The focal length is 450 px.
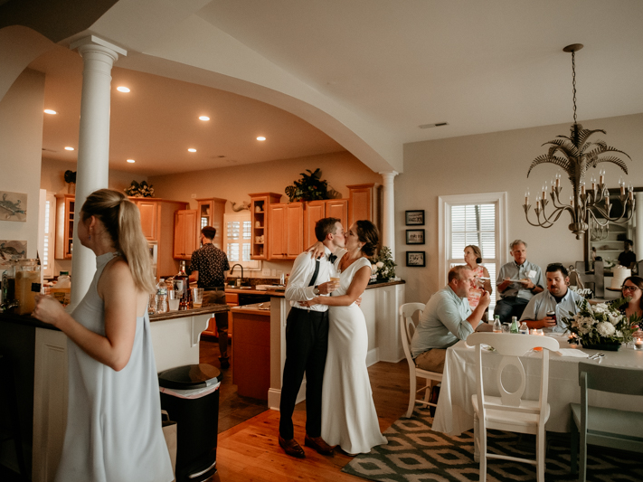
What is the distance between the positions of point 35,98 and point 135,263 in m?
3.50

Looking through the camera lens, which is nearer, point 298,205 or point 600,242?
point 600,242

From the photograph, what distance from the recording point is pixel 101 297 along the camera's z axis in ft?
4.92

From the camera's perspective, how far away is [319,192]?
292 inches

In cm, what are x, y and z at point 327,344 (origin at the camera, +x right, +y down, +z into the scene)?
(4, 70, 307)

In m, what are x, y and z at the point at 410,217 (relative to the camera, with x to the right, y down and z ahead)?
(1.30, -0.35, 6.59)

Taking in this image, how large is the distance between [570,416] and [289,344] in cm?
179

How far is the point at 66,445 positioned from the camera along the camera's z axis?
1.50 metres

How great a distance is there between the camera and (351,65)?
4091mm

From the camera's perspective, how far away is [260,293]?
6.85 meters

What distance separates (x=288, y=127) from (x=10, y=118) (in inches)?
124

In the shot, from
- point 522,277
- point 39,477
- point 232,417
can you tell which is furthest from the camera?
point 522,277

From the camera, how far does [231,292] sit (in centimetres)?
720

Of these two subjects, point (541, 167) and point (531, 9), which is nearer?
point (531, 9)

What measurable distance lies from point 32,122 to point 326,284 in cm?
311

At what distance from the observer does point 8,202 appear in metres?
3.77

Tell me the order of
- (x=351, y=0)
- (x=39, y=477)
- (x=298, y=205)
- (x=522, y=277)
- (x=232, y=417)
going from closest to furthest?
1. (x=39, y=477)
2. (x=351, y=0)
3. (x=232, y=417)
4. (x=522, y=277)
5. (x=298, y=205)

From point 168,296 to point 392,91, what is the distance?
10.4 ft

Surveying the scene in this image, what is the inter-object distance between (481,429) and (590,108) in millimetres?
4228

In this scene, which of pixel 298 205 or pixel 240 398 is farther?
pixel 298 205

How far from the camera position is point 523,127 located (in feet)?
19.3

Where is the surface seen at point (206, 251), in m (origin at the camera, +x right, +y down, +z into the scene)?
(-1.55, 0.15, 6.07)

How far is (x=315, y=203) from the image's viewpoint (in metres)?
7.30
